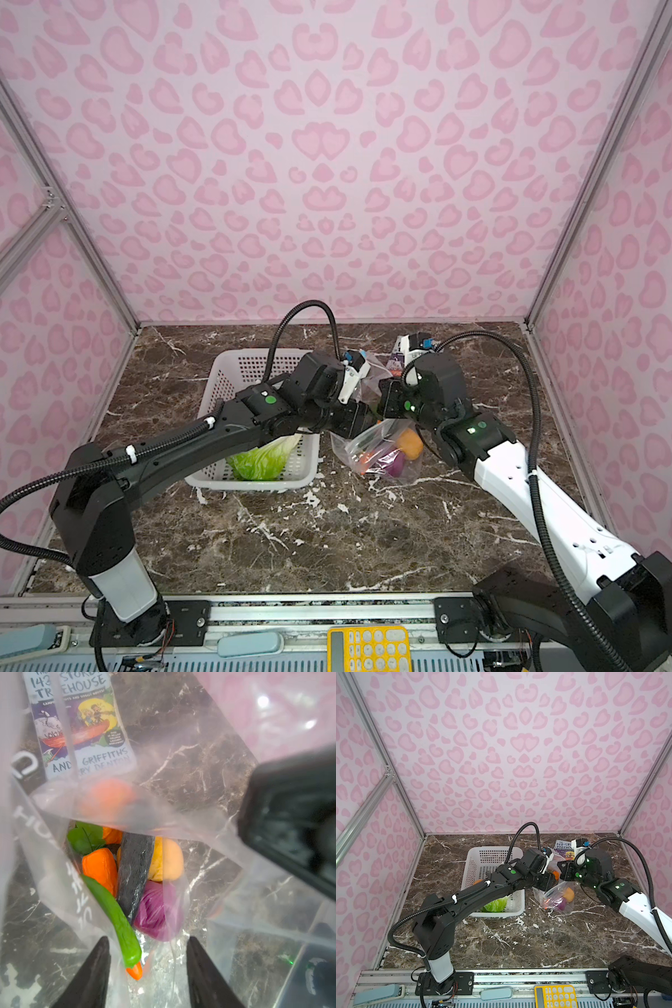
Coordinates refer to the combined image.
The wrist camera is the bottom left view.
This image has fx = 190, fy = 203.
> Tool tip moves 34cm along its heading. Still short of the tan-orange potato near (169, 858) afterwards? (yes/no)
no
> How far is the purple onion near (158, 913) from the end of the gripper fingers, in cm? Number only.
12.7
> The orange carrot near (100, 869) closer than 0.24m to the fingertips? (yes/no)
yes
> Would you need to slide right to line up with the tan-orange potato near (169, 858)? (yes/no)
yes
